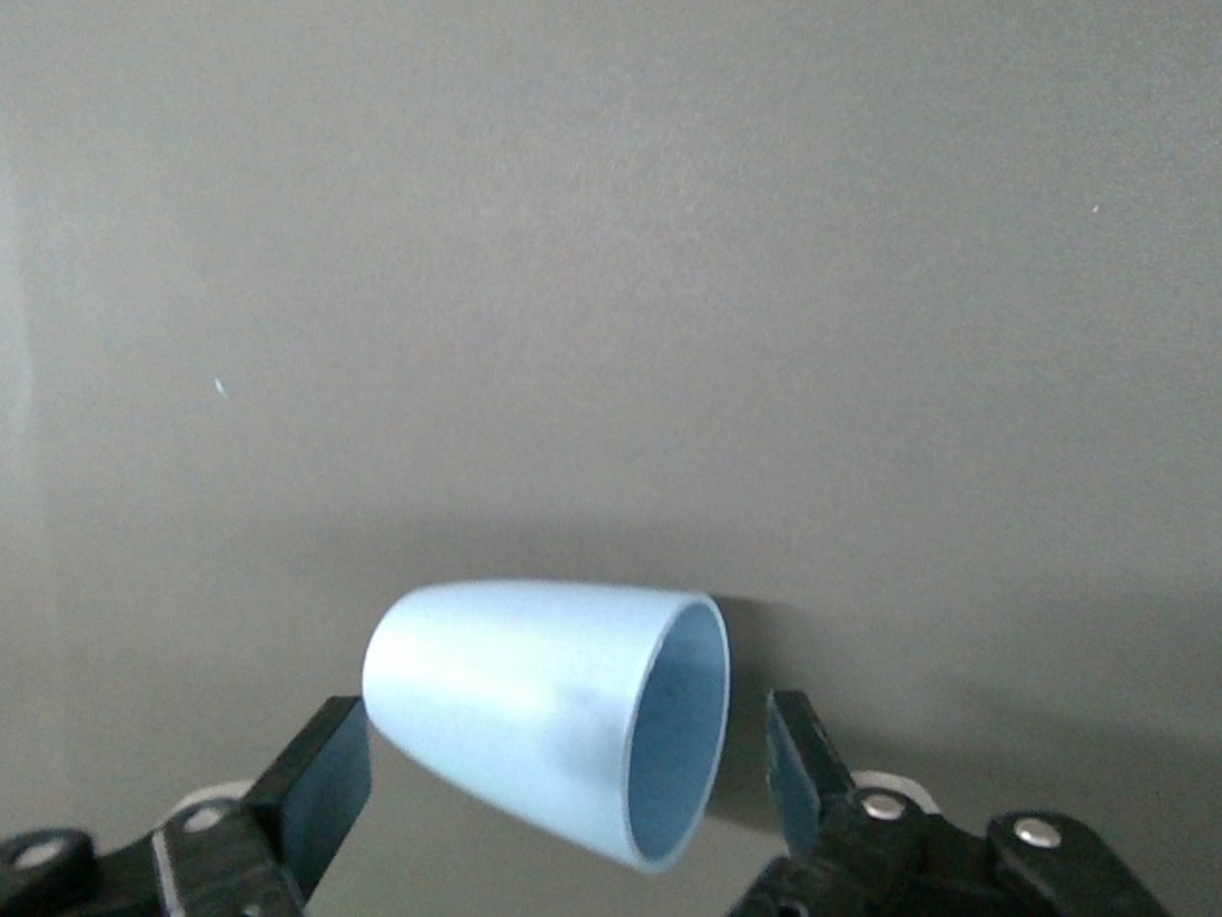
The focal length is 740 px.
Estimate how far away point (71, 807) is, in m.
0.412
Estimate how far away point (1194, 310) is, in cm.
19.2
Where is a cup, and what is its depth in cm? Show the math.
Position in the image: (569, 702)
Edge pixels: (533, 824), (554, 584)
Size in pixels = sqrt((554 - 533)^2 + (824 - 584)^2) = 241 px
Physical size ≈ 7.0 cm
Depth = focal length * physical size / size in pixels = 740 * 7.0 / 241 = 21.5 cm
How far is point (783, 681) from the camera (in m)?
0.245
